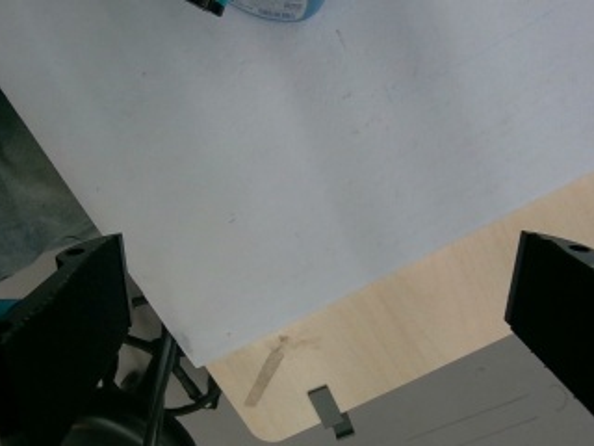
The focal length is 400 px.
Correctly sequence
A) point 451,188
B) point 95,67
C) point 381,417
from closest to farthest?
point 95,67, point 451,188, point 381,417

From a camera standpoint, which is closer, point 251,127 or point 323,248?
point 251,127

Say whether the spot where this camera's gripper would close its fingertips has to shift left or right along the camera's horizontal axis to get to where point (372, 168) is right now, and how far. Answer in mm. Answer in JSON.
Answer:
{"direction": "right", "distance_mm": 55}

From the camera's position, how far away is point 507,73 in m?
0.303

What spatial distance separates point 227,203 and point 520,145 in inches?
9.09

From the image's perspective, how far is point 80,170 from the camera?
0.307 metres

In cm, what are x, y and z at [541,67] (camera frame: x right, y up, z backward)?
(17.8, 11.4, -30.4)

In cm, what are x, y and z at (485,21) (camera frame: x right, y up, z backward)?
(13.4, 14.4, -29.4)

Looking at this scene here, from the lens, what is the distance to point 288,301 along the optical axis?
0.343 m

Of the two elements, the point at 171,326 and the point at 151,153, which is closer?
the point at 151,153

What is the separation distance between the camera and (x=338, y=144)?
31.1cm

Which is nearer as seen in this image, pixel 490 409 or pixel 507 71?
pixel 507 71

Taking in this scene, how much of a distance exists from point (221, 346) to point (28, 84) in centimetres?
25.9

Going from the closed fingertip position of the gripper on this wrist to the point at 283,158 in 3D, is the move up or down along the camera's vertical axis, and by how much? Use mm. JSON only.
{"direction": "up", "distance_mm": 56}

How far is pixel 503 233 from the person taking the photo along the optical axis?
350mm

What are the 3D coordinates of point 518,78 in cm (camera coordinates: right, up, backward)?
(16.3, 10.6, -30.5)

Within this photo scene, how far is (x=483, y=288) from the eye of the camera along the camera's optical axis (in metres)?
0.364

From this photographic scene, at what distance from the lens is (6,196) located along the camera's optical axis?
38.6 cm

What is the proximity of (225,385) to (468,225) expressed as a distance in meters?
0.261

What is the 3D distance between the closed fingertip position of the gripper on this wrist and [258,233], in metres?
0.216

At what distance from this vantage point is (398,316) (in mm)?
369

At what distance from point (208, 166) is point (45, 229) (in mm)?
230

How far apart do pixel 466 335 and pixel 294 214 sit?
0.198m

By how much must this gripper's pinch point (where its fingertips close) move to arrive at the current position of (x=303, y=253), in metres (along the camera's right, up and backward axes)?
(0.002, -0.019, -0.219)

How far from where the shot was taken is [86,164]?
30.6cm

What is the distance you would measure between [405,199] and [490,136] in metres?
0.079

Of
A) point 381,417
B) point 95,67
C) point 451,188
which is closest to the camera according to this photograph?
point 95,67
